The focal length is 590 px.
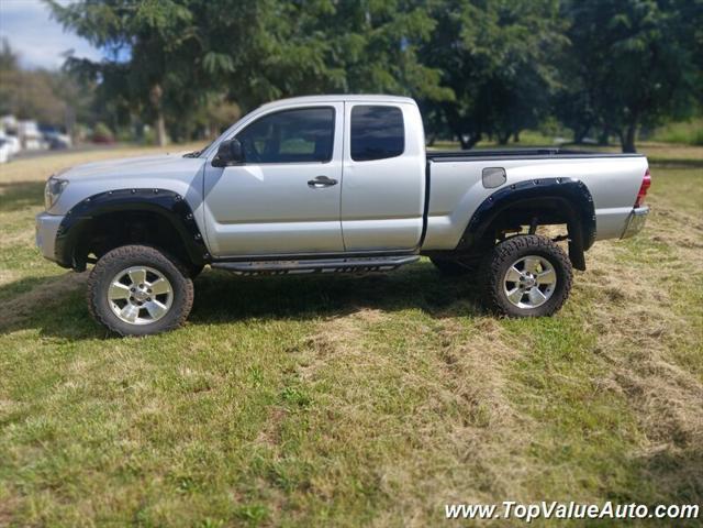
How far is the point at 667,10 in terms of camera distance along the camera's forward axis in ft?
64.3

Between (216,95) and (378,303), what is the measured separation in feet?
32.5

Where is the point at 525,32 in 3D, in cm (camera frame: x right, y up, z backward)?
(630, 836, -2127)

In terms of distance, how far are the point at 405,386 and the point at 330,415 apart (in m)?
0.58

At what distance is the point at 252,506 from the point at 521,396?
1.85 metres

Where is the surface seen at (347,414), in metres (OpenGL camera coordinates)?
(-0.02, -0.90, -3.52)

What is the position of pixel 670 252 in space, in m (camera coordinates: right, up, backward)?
(3.98, 0.14, -7.33)

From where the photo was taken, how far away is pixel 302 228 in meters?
4.77

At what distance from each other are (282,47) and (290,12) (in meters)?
1.61

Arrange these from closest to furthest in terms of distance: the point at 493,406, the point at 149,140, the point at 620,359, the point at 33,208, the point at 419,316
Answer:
the point at 493,406 < the point at 620,359 < the point at 419,316 < the point at 33,208 < the point at 149,140

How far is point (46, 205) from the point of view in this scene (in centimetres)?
479

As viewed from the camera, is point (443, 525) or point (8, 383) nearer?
point (443, 525)

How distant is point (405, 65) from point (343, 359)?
42.3ft

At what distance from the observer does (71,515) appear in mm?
2705

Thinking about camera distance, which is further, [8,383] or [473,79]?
[473,79]

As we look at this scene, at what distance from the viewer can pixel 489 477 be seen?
293cm

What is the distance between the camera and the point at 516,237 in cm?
502

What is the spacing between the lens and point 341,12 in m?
13.7

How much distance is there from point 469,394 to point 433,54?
19.8 metres

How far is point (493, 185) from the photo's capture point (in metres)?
4.84

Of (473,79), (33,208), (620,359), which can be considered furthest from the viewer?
(473,79)

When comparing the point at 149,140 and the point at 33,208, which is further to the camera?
the point at 149,140

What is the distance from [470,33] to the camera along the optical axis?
20.4 meters
